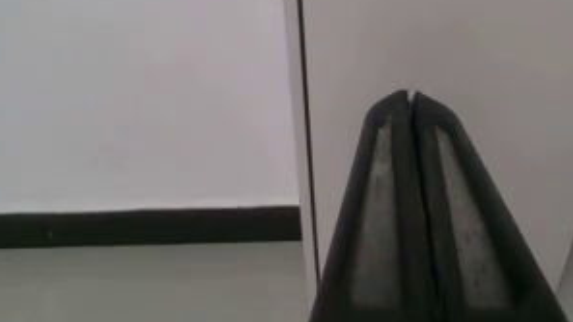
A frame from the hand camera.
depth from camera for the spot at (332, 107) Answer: Approximately 17.7 inches.
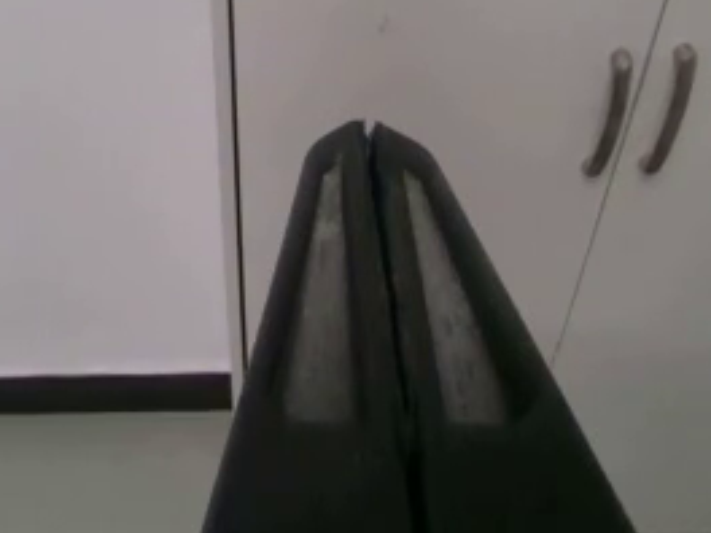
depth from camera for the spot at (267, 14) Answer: Approximately 17.7 inches.
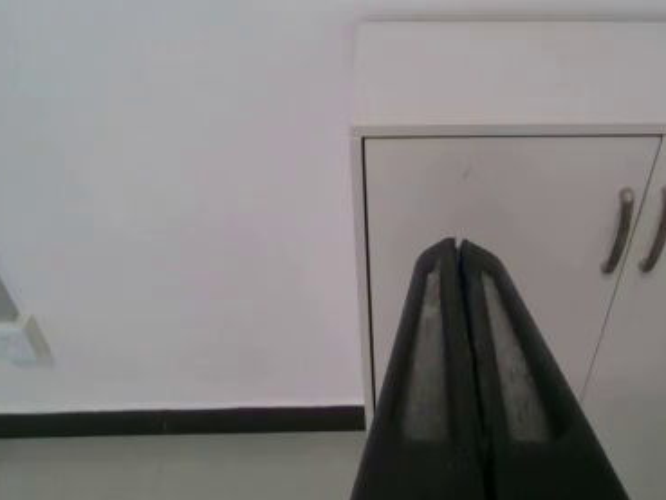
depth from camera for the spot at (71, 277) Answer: Approximately 36.4 inches.
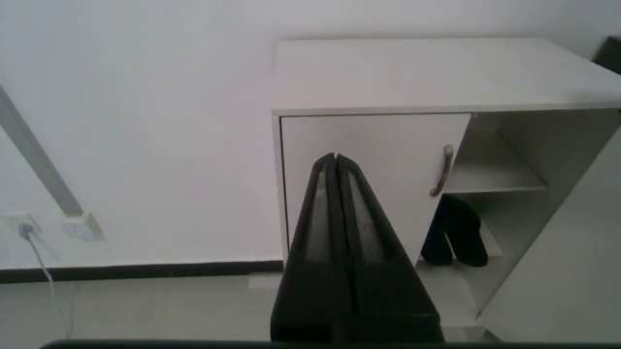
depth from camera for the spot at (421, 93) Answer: Approximately 15.6 inches.
